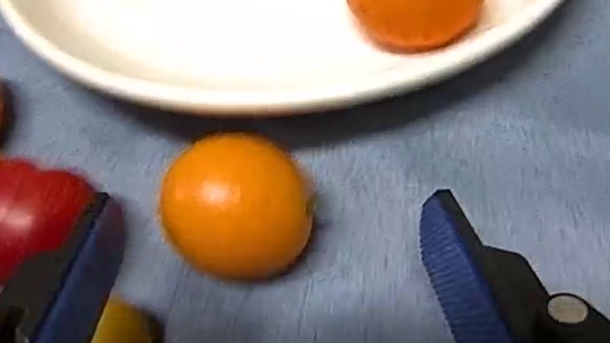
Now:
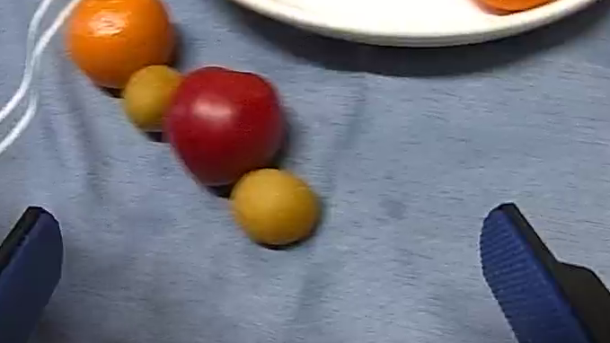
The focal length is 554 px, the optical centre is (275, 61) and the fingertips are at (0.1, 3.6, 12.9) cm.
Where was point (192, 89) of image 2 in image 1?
out of view
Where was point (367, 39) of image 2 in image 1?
[215, 110]
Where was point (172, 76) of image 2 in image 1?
out of view
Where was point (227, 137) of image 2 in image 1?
[26, 251]
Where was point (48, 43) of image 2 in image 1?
out of view
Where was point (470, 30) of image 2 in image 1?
[354, 90]
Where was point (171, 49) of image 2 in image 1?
out of view
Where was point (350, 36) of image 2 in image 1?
[186, 106]
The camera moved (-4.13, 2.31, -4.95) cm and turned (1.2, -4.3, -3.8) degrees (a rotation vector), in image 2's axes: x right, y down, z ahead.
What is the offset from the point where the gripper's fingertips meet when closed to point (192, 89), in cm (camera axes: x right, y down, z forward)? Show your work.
In image 1: out of view, so can't triangulate
Estimated depth ≈ 18.7 cm
Right of the camera = (x - centre x) · depth / focal length = (192 - 275) · 18.7 / 554 = -2.8 cm
Down from the camera = (y - centre y) · depth / focal length = (89 - 61) · 18.7 / 554 = 0.9 cm
From the fingertips = (right, down, depth) - fingertips = (-2.8, 0.9, 18.7) - (0.1, 3.6, 12.9) = (-2.9, -2.7, 5.8) cm
Is that point where the fingertips would close? no
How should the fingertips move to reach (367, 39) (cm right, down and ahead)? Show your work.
In image 1: (215, 110)
Lens distortion: small
Without the rotation = (215, 110) rotated by (-1.2, 4.3, 3.8) degrees = (253, 119)
Parallax in x = 253 - 367 = -114 px
Pixels from centre = 253 - 275 = -22 px
Depth = (focal length · move right - pixels from centre · move ahead) / parallax = (554 · (-4.13) - (-22) · (-4.95)) / (-114) = (-2288.02 - 108.9) / (-114) = -2396.92 / (-114) = 21.0 cm
Right of the camera = (x - centre x) · depth / focal length = (367 - 275) · 21.0 / 554 = 3.5 cm
Down from the camera = (y - centre y) · depth / focal length = (39 - 61) · 21.0 / 554 = -0.8 cm
From the fingertips = (right, down, depth) - fingertips = (3.5, -0.8, 21.0) - (0.1, 3.6, 12.9) = (3.4, -4.4, 8.1) cm
Is that point where the fingertips would close? no
